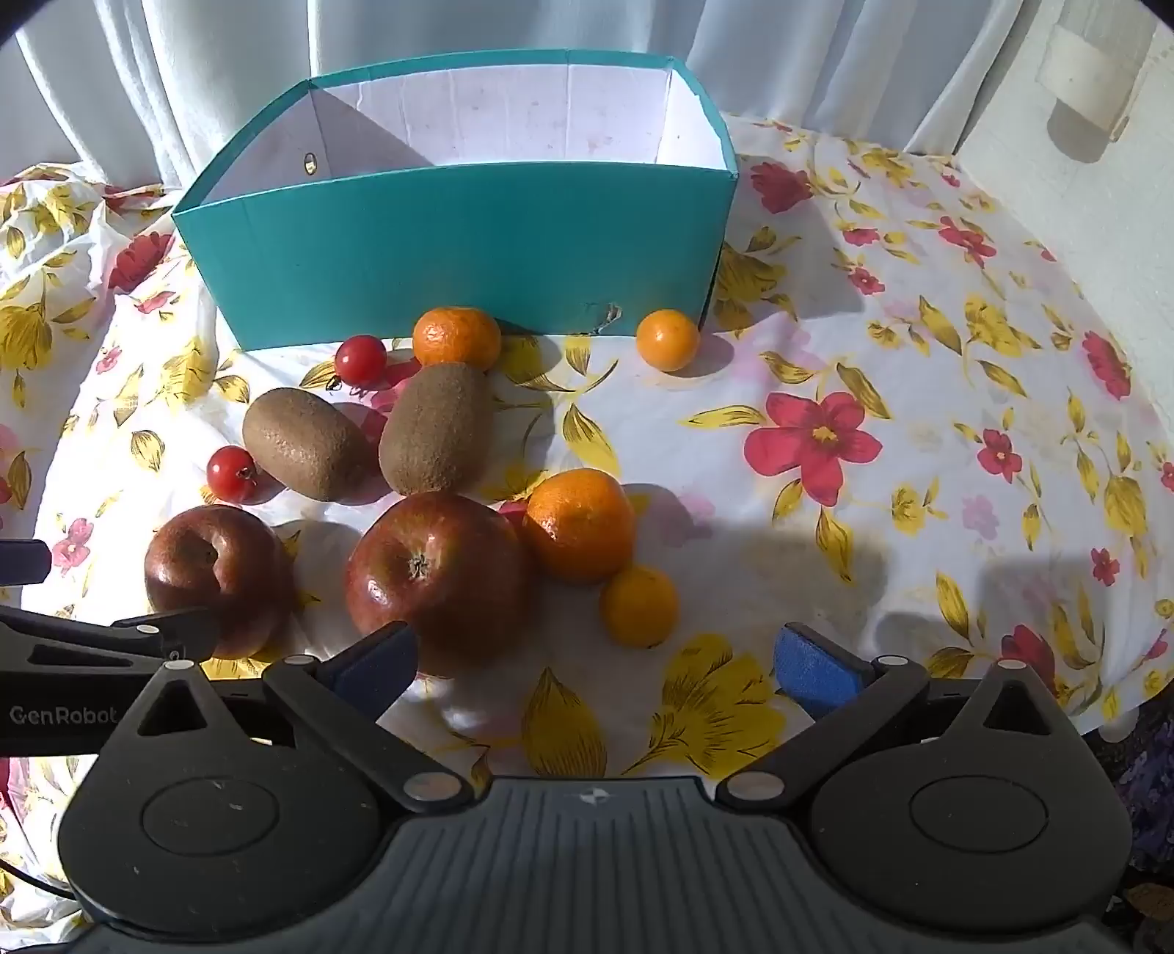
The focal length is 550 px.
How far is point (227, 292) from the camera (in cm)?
24.0
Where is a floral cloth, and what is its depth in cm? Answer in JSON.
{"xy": [907, 445], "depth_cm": 27.3}
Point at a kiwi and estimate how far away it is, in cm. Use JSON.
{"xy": [434, 445], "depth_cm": 21.6}
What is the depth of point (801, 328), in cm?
31.0
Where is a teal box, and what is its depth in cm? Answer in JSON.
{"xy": [552, 190], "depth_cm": 21.0}
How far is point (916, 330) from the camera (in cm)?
32.2
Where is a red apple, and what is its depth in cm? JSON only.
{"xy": [442, 564], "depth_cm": 17.1}
